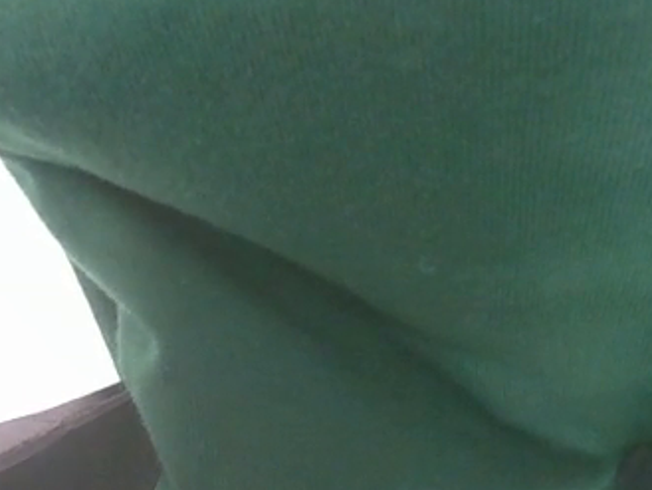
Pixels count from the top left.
Can you tell if point (62, 348) is closer to the camera than point (565, 254)?
a: Yes
b: No
Answer: b
the depth at point (215, 120)?
a: 14.5 cm
b: 10.0 cm
c: 21.1 cm
Answer: b
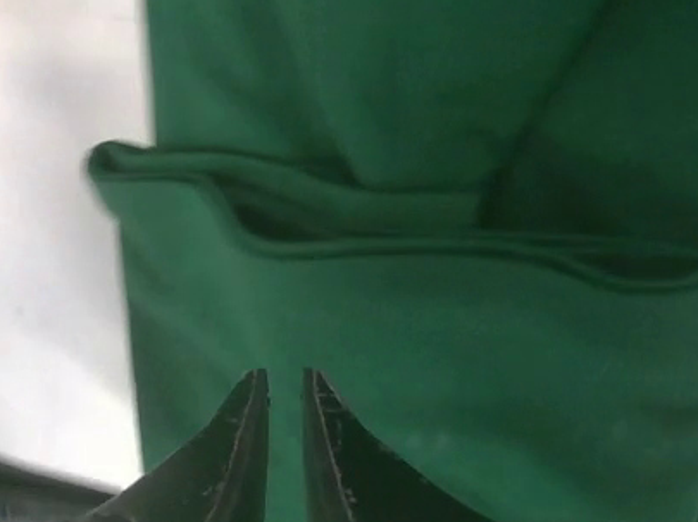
Can you tell if point (380, 88) is closer to the camera than point (514, 416)?
a: No
b: Yes
Answer: b
the depth at point (190, 35)?
a: 20.6 cm
b: 10.5 cm
Answer: a
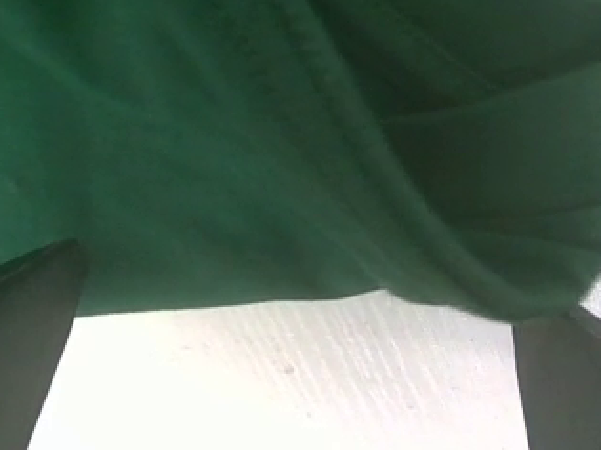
the depth at point (487, 58)?
a: 30.7 cm
b: 14.6 cm
Answer: b
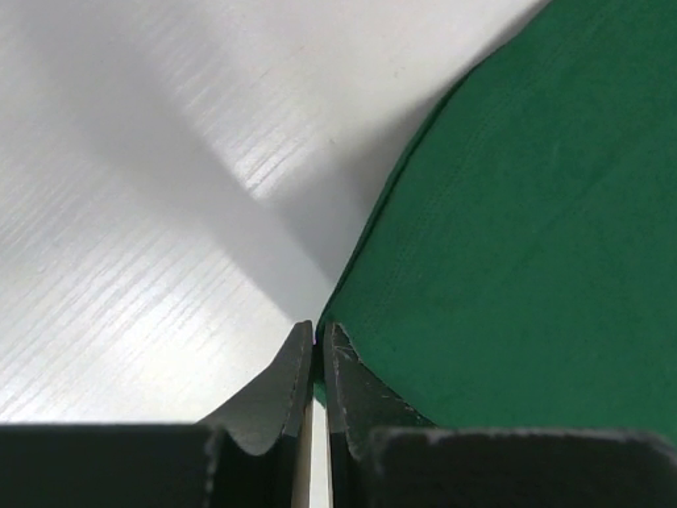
the depth at point (149, 83)?
a: 15.9 cm
b: 4.0 cm
c: 7.9 cm
Answer: a
